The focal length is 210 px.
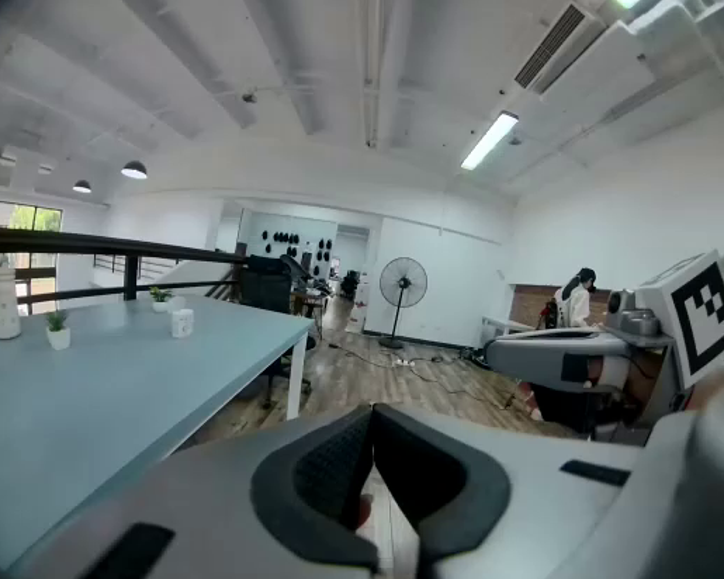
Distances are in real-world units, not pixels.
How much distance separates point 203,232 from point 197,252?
3.442 metres

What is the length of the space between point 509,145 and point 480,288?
235.6 cm

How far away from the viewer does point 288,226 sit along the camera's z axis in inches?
206.98

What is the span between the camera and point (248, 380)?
17.80 inches

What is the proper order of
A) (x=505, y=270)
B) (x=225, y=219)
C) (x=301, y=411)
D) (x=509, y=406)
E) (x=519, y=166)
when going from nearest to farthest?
(x=301, y=411) < (x=509, y=406) < (x=519, y=166) < (x=505, y=270) < (x=225, y=219)

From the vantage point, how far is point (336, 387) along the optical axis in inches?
70.98

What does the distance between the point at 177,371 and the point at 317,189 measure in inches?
146.10

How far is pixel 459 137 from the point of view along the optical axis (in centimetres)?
265.4

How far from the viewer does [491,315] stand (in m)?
3.468

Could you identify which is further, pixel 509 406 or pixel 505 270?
pixel 505 270

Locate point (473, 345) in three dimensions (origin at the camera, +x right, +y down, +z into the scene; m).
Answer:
(2.019, 1.000, 3.510)

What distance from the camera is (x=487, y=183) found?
3389 mm

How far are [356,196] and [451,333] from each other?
2.914 metres

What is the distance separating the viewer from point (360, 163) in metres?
3.467

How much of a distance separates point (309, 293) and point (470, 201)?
320.2 centimetres

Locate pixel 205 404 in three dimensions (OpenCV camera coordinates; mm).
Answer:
(-278, 198, 299)

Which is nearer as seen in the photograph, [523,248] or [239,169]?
[523,248]

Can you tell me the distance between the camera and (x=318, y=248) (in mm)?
5320

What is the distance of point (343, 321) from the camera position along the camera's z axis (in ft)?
14.114

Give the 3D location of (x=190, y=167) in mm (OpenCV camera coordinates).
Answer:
(-3576, -2577, 3464)

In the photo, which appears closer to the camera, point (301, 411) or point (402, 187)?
point (301, 411)

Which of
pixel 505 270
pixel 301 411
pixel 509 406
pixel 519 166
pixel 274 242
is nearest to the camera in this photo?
pixel 301 411

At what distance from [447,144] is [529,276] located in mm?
2463
